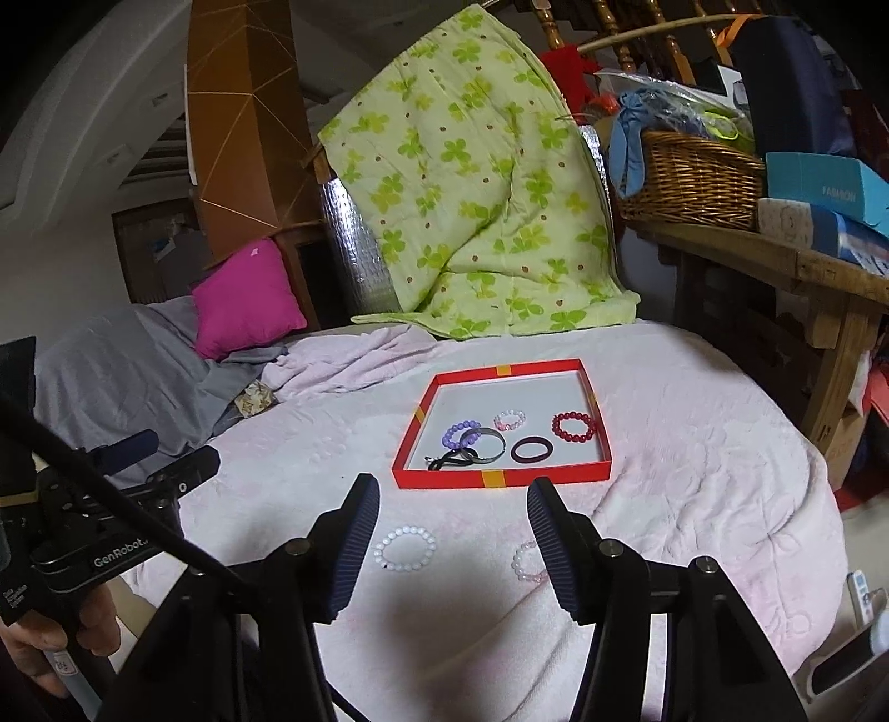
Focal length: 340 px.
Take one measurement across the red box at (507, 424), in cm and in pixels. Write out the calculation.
Actual size ~ 28.0 cm
Endpoints: (406, 431), (601, 419)
Size in pixels = sqrt((601 - 406)**2 + (431 - 419)**2) = 195 px
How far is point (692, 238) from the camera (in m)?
0.53
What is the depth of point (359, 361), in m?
0.79
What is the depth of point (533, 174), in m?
0.88
